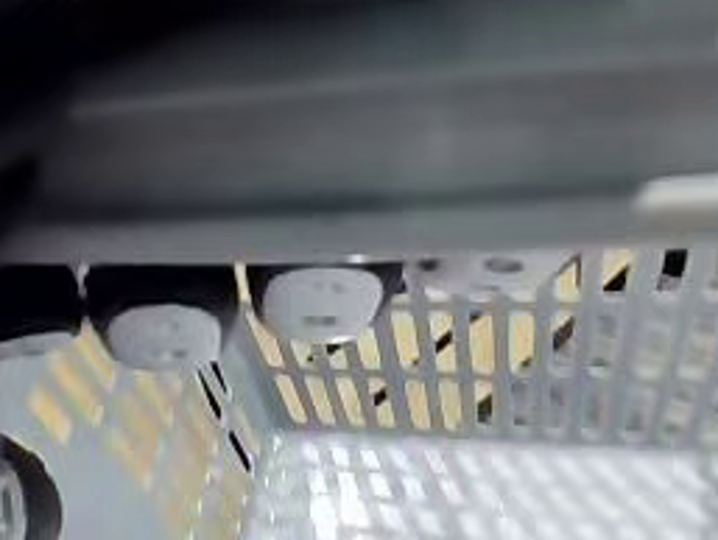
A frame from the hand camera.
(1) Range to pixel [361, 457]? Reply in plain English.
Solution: Looks like 14.7 inches.
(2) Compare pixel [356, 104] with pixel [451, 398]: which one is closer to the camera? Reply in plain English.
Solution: Pixel [356, 104] is closer to the camera.
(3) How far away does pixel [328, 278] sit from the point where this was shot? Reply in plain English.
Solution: 3.9 inches or so.
